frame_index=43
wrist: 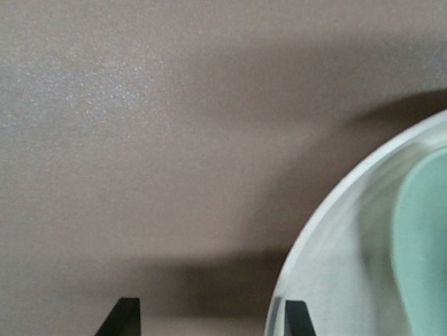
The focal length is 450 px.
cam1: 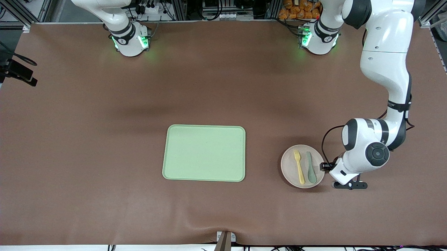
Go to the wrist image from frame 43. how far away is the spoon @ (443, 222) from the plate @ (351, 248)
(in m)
Around 0.035 m.

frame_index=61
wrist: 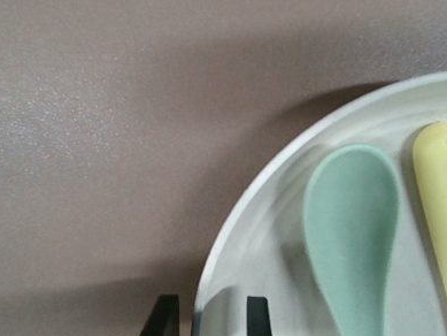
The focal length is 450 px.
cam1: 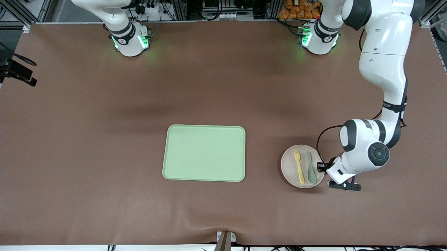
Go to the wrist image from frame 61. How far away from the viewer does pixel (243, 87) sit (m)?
Around 0.168 m.

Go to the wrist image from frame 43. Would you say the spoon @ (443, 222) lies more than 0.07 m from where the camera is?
Yes.

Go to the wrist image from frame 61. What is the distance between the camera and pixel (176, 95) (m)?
Around 0.167 m.

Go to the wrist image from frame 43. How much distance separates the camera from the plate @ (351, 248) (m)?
Around 0.173 m.

